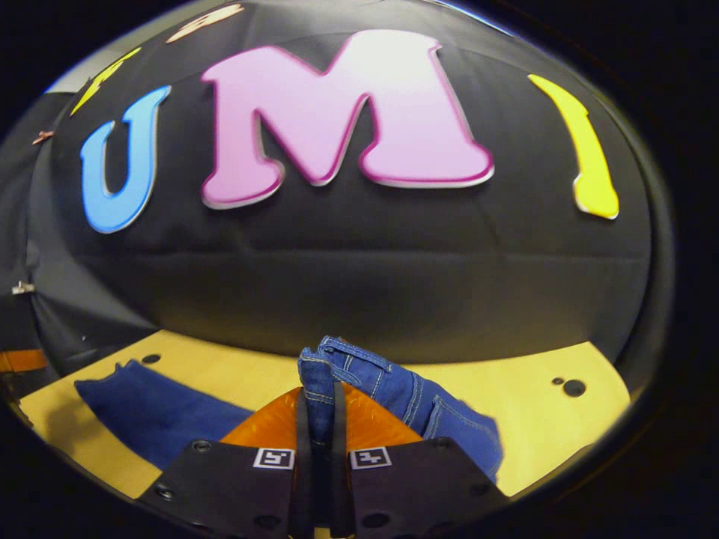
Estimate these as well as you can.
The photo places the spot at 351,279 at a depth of 0.318 m.
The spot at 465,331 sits 0.344 m from the camera.
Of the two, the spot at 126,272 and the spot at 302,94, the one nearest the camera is the spot at 302,94.
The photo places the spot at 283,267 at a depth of 0.317 m.
